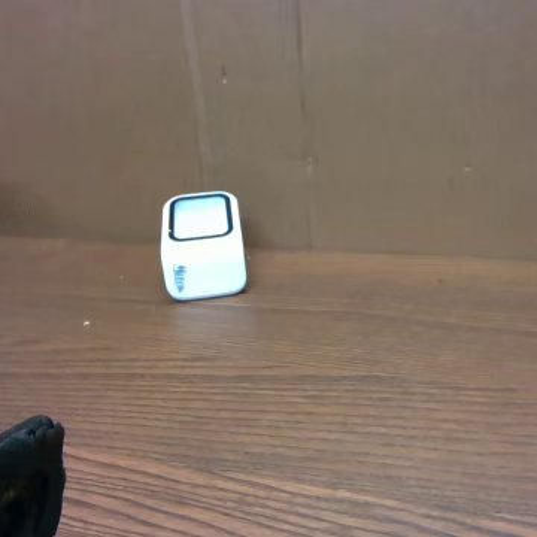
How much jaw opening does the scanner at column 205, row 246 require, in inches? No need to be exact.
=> about 4 inches
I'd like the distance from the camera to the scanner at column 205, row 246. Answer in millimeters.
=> about 527 millimeters
